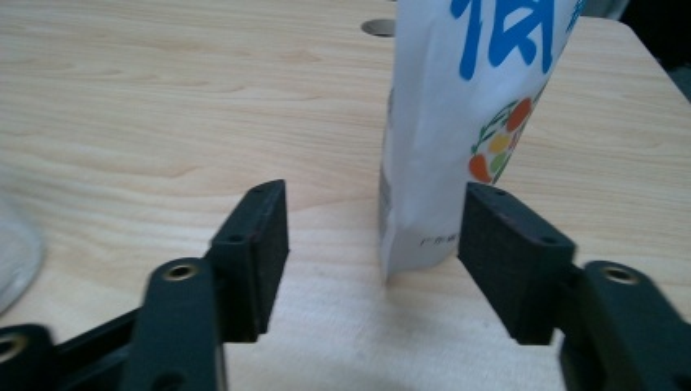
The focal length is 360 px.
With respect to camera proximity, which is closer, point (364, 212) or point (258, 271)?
point (258, 271)

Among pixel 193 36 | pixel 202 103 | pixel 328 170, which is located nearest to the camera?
pixel 328 170

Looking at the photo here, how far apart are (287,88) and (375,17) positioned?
0.563ft

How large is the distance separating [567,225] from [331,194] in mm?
127

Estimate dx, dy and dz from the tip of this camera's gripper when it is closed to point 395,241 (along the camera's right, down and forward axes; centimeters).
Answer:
(1.1, 1.2, 3.1)

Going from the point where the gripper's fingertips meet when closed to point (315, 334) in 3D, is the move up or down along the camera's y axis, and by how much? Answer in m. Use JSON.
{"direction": "down", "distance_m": 0.051}

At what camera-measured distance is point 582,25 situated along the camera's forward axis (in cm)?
36.8

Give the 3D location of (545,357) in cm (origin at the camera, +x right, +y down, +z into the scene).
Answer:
(7.9, 6.4, 13.8)

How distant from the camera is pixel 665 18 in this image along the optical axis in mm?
1234

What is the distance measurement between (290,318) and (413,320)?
52mm

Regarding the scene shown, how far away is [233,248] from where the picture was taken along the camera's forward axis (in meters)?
0.07

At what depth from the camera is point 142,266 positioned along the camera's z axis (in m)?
0.17

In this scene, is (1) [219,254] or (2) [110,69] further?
(2) [110,69]

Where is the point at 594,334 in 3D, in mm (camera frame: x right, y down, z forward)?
(41, 23, 58)

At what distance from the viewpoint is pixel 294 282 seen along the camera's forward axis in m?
0.16

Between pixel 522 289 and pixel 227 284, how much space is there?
6.0cm

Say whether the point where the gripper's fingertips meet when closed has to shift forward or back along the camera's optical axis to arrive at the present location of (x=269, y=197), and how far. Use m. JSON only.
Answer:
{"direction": "back", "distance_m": 0.021}

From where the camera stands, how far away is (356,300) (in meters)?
0.16

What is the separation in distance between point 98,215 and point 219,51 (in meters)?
0.20

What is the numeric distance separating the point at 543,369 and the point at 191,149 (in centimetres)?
22.3

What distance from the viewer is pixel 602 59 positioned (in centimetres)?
31.5

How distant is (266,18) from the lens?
387 millimetres

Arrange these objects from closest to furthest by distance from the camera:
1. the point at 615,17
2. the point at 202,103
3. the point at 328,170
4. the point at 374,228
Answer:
the point at 374,228 < the point at 328,170 < the point at 202,103 < the point at 615,17

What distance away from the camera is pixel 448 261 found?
0.17 meters

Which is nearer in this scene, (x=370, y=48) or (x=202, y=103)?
(x=202, y=103)

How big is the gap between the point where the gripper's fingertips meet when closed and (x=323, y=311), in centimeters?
6.2

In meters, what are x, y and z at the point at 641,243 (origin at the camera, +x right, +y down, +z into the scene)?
(0.148, 0.024, 0.176)
